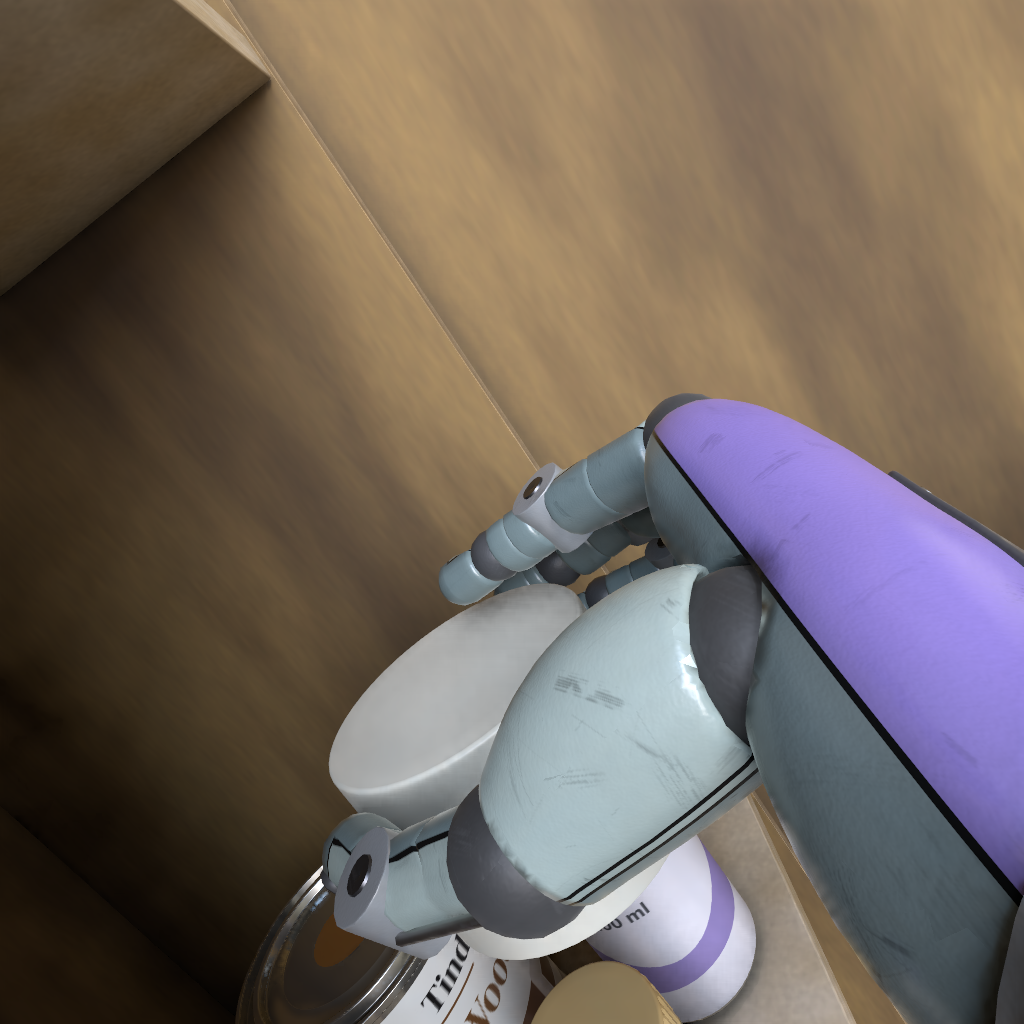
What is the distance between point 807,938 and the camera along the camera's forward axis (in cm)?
30.2

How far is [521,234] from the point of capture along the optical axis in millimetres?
325

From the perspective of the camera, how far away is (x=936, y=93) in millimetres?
307

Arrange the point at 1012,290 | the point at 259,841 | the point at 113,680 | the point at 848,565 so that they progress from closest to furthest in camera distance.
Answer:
1. the point at 848,565
2. the point at 1012,290
3. the point at 113,680
4. the point at 259,841

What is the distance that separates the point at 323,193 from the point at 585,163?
116mm

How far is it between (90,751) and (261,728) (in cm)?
9.8

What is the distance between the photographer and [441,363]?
32.5 centimetres

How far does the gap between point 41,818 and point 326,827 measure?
16.5 centimetres

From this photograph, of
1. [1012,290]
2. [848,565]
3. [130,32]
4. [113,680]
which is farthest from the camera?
[113,680]

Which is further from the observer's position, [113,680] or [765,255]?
[113,680]

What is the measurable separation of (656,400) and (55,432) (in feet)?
0.95

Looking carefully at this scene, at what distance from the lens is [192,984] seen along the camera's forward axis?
44.8 cm

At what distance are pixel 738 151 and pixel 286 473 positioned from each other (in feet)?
0.84

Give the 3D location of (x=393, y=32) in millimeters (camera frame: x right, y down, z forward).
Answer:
(-50, -204, 298)

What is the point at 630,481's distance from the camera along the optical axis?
5.47 inches

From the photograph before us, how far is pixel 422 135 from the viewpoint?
12.25 inches

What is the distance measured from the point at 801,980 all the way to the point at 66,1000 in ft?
1.24

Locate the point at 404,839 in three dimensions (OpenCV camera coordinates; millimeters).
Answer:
(-18, 54, 116)

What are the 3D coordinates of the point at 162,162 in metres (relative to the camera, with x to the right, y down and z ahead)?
(-0.146, -0.146, 0.294)

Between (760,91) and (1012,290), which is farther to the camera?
(1012,290)

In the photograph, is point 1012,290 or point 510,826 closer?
point 510,826

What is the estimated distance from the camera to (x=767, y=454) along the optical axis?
0.314 ft

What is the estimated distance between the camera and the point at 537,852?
0.294 ft
